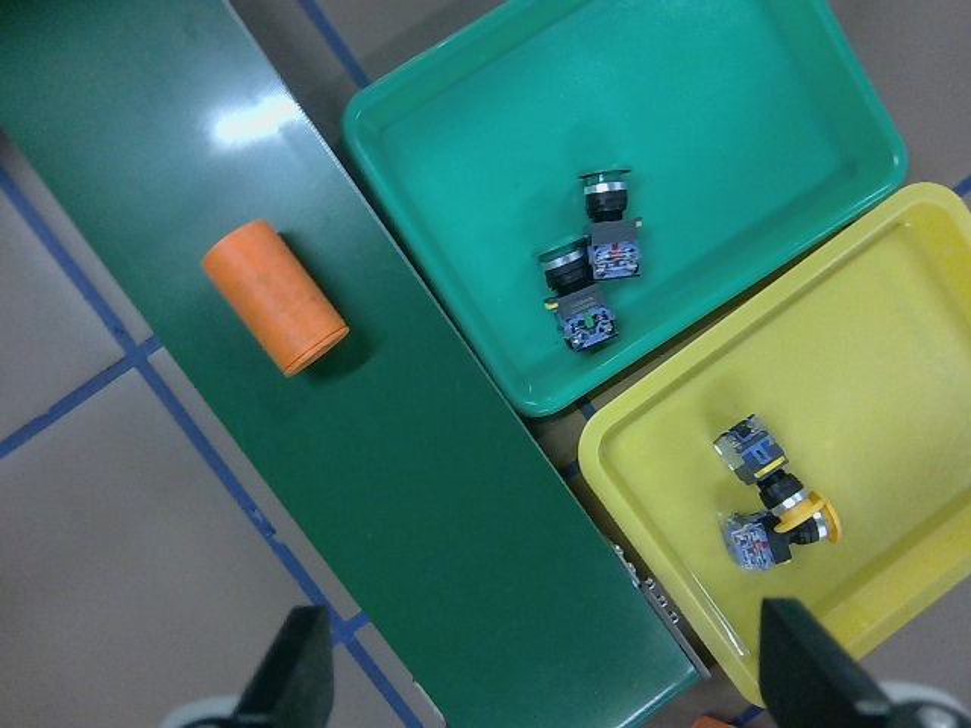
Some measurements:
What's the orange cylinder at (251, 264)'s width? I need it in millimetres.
roughly 45 millimetres

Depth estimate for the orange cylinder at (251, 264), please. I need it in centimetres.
roughly 39 centimetres

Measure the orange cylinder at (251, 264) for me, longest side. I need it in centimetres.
roughly 8 centimetres

